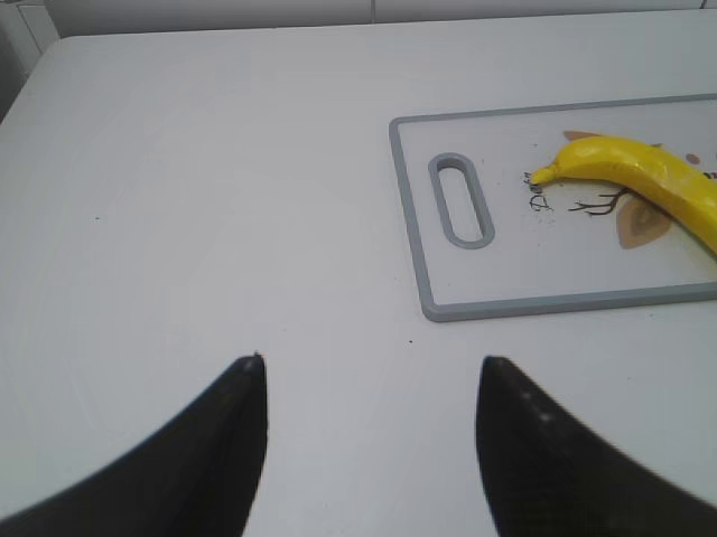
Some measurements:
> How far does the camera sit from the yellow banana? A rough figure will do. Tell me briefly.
It's 43 centimetres away.
